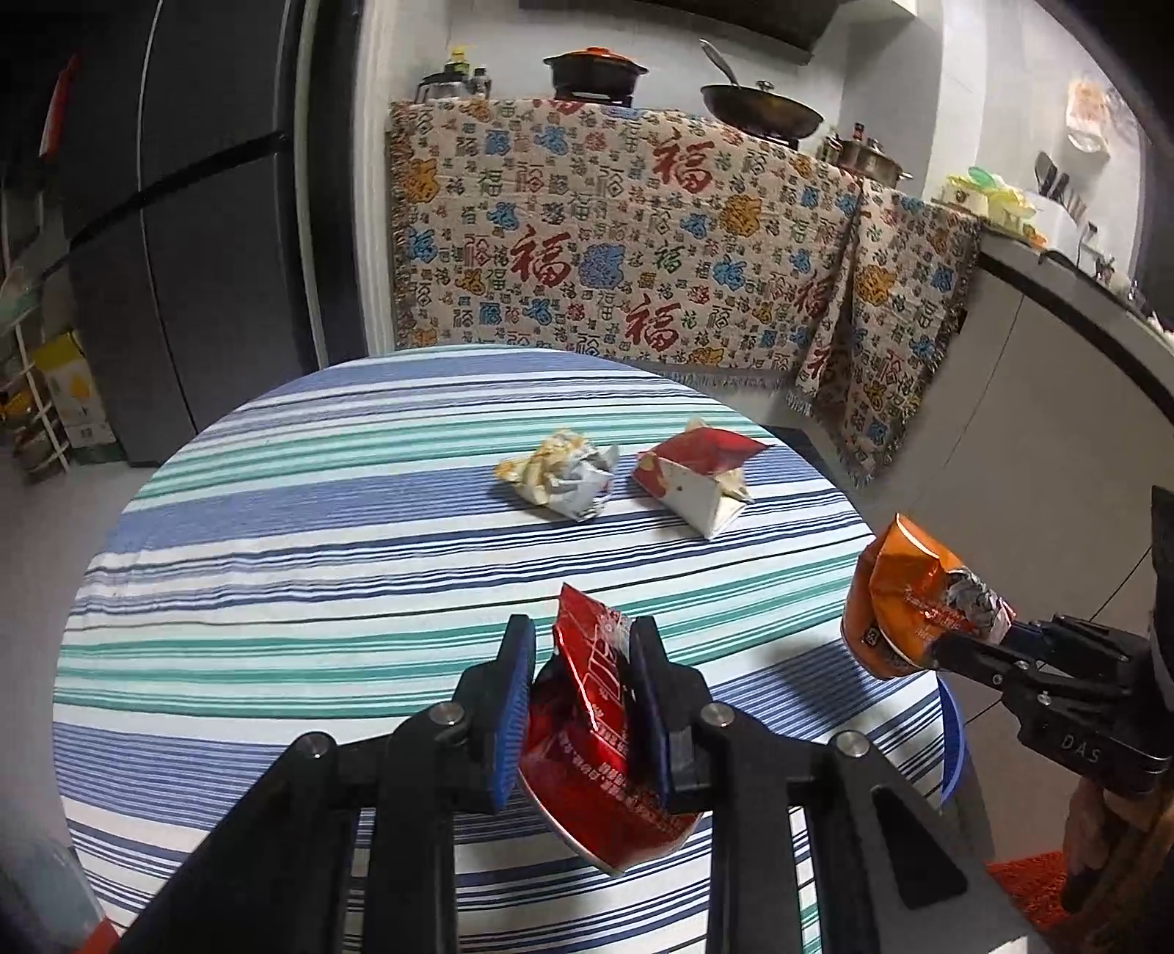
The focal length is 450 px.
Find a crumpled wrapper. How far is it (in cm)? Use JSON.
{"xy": [560, 472], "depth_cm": 28.5}
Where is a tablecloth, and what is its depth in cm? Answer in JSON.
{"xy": [294, 530], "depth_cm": 26.3}
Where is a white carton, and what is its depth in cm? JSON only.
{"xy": [697, 477], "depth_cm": 28.1}
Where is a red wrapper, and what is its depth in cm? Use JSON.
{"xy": [603, 741], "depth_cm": 8.1}
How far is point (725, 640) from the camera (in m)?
0.248
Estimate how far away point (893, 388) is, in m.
0.712
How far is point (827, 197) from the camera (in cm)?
66.5
